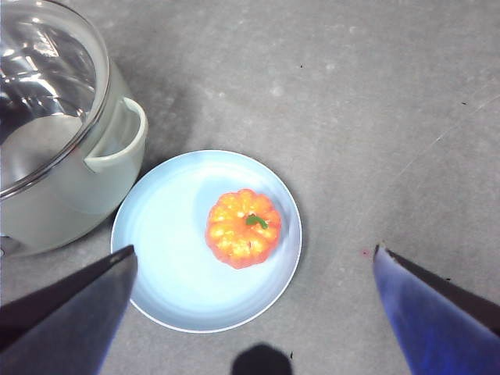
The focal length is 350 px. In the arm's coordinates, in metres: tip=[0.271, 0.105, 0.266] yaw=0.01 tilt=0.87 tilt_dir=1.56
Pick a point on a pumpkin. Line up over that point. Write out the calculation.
Pumpkin: at (243, 228)
Going straight down, the gripper lands at: (244, 331)
Gap right in the picture ~ -0.004 m
Gap up in the picture ~ 0.088 m
Picture right, in the arm's axes = (cos(yaw), sin(yaw)) = (cos(0.01), sin(0.01)) = (1.000, 0.010)
Picture up, in the arm's axes = (-sin(yaw), cos(yaw)) = (-0.010, 1.000)
Move = gap right * picture right + gap up * picture up = -0.004 * (1.000, 0.010) + 0.088 * (-0.010, 1.000) = (-0.005, 0.088) m
Target = tip + move = (0.271, 0.105) + (-0.005, 0.088) = (0.266, 0.193) m
Length of the move = sqrt((-0.005)**2 + 0.088**2) = 0.088 m
Lined up before moving (within 0.02 m)? 0.088 >= 0.02, so no
